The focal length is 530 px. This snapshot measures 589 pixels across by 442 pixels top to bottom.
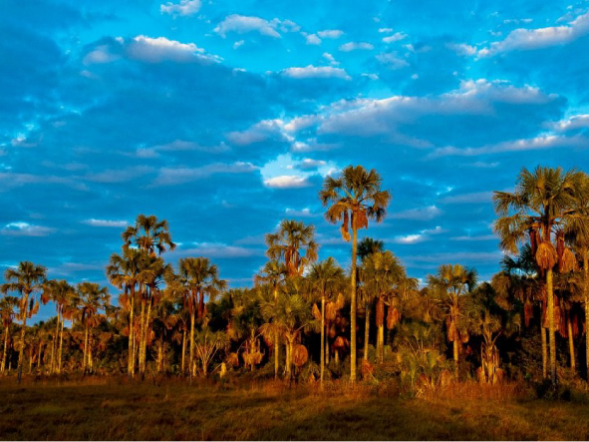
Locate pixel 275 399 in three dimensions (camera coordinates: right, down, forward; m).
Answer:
(-0.89, 8.46, 25.17)

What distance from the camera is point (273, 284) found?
49222mm

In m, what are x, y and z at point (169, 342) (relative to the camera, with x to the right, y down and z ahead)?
(-17.06, 16.72, 73.62)

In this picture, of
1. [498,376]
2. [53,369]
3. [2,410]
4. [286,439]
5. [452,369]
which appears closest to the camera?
[286,439]

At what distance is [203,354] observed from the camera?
195ft

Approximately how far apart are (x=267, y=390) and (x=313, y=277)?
15443 millimetres

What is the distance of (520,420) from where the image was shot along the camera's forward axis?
17.1 metres

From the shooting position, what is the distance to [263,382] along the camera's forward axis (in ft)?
117

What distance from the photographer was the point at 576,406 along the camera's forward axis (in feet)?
74.2

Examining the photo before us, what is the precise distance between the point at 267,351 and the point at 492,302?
3041cm

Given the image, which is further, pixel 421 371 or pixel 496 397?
pixel 421 371

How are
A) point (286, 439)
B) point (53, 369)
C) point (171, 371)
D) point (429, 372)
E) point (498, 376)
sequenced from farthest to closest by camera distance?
point (53, 369)
point (171, 371)
point (498, 376)
point (429, 372)
point (286, 439)

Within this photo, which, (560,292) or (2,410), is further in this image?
(560,292)

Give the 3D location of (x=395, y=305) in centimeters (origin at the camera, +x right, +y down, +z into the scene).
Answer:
(909, 766, 4746)

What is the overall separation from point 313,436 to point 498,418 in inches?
286

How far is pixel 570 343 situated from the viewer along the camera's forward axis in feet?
128

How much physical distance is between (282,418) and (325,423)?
189cm

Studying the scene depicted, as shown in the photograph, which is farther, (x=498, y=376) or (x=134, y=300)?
(x=134, y=300)

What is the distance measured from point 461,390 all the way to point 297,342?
83.8ft

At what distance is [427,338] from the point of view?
5318cm

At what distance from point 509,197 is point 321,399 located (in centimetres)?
1583

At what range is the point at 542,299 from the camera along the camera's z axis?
118 feet

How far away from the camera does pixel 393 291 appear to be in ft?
155
